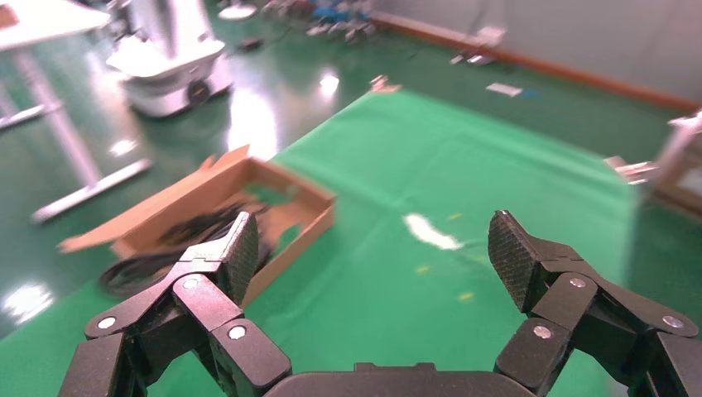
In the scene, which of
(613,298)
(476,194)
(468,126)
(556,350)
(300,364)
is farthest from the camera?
(468,126)

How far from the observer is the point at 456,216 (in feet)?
2.020

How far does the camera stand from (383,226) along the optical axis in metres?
0.590

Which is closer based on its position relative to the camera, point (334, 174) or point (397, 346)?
point (397, 346)

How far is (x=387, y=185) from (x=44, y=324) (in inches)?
20.72

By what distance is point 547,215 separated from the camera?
631 mm

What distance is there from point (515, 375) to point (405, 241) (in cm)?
49.9

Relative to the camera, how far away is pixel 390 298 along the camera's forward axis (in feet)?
1.610

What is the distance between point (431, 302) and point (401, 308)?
1.77 inches

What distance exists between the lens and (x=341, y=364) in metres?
0.422

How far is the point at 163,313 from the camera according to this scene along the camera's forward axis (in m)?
0.100

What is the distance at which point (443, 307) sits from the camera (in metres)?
0.486

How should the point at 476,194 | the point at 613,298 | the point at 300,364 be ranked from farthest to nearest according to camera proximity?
the point at 476,194
the point at 300,364
the point at 613,298

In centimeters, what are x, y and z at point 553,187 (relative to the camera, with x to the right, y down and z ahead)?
(38.7, -3.0, 68.8)

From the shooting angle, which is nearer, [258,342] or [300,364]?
[258,342]

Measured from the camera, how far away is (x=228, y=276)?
11.9 centimetres

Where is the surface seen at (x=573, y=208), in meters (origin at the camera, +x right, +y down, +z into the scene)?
(0.400, 0.009, 0.647)

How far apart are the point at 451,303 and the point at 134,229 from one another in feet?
1.526

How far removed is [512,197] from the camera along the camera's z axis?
66.0 cm

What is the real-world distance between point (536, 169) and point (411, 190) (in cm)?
27.7

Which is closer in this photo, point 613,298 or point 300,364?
point 613,298

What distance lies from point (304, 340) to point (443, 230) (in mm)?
285

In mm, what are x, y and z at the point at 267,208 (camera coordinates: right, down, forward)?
(-141, 10, 605)
